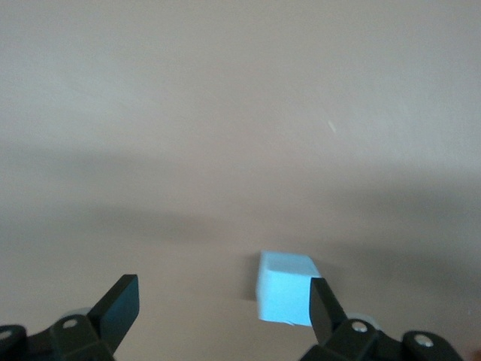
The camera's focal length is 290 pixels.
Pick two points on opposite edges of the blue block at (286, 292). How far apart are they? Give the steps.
True size ≈ 8.3 cm
Opposite edges: (283, 322), (292, 253)
Apparent size = √((292 − 283)² + (322 − 253)²) = 70 px
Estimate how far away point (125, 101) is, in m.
0.349
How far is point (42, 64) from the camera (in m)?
0.345
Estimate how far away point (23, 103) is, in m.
0.351
